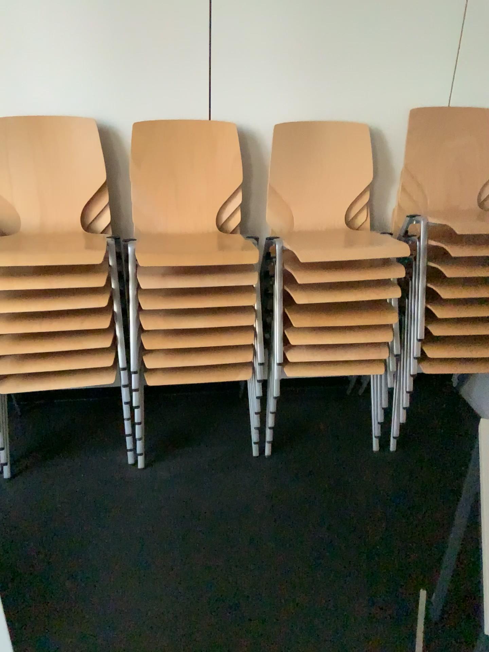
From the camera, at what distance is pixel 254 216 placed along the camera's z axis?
2365 millimetres

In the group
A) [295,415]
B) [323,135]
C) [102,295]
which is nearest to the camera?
[102,295]

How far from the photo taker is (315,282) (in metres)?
1.94

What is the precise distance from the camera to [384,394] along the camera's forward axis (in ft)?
7.80

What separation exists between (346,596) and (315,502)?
0.41 meters

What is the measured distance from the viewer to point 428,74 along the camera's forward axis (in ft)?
7.23

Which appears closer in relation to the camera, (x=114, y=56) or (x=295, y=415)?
(x=114, y=56)

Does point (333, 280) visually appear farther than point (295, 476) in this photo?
No

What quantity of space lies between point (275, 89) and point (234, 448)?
1.50 metres

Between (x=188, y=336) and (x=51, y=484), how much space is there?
82 cm

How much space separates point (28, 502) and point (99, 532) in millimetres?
328

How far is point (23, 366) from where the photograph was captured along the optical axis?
1.93 m

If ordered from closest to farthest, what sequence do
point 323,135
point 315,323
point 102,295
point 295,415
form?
point 102,295, point 315,323, point 323,135, point 295,415

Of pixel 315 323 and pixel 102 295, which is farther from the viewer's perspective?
pixel 315 323

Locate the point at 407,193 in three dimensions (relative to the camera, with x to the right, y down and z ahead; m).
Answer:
(0.68, -0.52, 2.26)

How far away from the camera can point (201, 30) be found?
203cm

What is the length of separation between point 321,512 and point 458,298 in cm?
95

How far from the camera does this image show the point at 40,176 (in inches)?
80.8

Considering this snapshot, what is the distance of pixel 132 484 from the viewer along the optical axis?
2.13 meters

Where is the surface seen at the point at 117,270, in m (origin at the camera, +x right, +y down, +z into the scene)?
(-0.44, -0.17, 1.88)

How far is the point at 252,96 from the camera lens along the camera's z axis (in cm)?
216

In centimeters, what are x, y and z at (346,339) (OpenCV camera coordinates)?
(39, 8, 205)

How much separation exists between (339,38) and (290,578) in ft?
6.49
